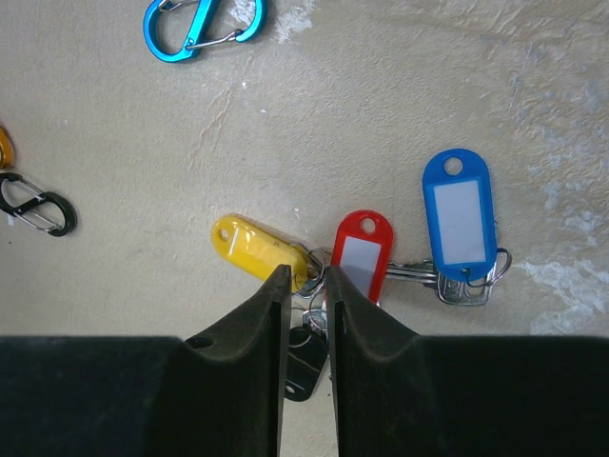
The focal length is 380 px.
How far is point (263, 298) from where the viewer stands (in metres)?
0.106

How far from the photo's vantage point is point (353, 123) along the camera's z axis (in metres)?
0.136

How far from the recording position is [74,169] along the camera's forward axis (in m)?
0.185

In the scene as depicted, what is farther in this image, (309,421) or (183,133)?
(309,421)

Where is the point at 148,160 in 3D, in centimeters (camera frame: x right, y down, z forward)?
(-7.4, -3.3, 16.9)

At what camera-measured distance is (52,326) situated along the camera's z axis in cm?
23.7

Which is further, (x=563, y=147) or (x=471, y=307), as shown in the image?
(x=471, y=307)

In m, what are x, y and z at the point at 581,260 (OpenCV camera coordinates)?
(0.094, 0.009, 0.128)

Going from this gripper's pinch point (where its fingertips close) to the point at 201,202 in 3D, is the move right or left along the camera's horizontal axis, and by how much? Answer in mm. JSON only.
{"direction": "left", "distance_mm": 48}

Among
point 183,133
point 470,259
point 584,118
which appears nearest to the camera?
point 584,118

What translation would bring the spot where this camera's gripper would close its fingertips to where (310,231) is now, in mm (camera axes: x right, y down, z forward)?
(1, -16, 7)

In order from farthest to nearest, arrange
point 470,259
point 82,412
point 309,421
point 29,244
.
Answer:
point 29,244 > point 309,421 > point 470,259 > point 82,412

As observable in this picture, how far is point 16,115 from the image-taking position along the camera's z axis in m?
0.184

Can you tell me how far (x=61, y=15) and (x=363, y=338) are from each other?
182 mm

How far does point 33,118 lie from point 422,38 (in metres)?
0.183

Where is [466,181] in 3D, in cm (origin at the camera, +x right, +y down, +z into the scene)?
(5.4, -1.8, 12.8)

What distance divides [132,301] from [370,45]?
0.575 ft

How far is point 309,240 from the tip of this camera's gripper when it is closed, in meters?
0.015

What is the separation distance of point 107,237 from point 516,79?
195 millimetres

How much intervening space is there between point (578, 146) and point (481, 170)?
2.9cm

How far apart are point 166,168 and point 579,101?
15.8 centimetres

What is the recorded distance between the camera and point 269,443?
85 mm

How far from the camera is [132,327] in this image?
213 mm

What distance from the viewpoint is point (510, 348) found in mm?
34

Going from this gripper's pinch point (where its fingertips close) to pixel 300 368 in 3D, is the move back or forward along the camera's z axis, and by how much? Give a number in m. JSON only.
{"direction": "forward", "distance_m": 0.029}

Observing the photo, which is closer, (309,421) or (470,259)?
(470,259)

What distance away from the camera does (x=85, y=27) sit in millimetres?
156
